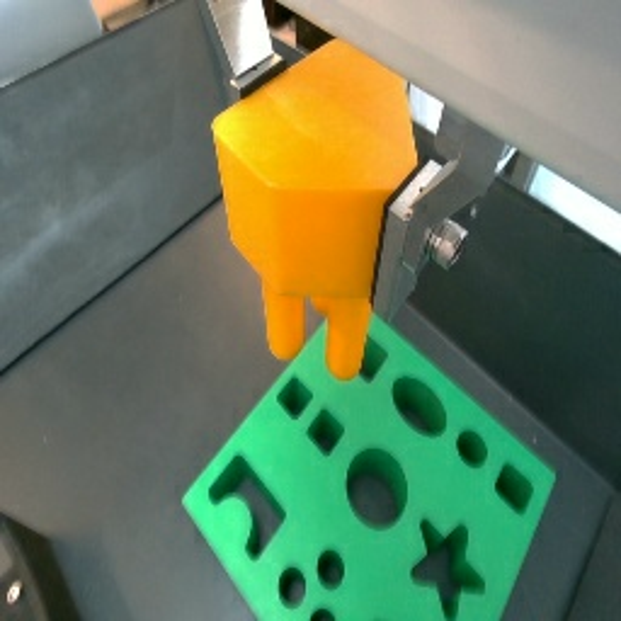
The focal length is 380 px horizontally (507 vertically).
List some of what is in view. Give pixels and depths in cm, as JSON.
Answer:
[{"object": "block", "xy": [304, 486], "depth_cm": 32.5}]

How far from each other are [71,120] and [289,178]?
449mm

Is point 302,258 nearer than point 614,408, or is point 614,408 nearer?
point 302,258

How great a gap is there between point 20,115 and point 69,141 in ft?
0.159

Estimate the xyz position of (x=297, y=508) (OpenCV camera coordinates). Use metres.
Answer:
(-0.005, 0.125, 0.317)

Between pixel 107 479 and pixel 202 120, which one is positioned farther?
pixel 202 120

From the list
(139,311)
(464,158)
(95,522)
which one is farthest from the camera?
(139,311)

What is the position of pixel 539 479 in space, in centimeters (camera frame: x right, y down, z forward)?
(20.3, 10.9, 32.2)

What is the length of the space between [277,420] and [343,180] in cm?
26.3

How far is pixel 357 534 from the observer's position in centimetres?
30.6

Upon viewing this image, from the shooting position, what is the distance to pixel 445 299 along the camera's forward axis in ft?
1.393

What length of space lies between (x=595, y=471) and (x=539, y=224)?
0.204m

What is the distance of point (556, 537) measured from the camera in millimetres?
348

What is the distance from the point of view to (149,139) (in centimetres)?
50.3

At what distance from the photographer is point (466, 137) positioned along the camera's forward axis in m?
0.091

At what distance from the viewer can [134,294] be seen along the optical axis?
1.600ft

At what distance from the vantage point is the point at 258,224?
0.430 ft

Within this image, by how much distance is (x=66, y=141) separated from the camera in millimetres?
447
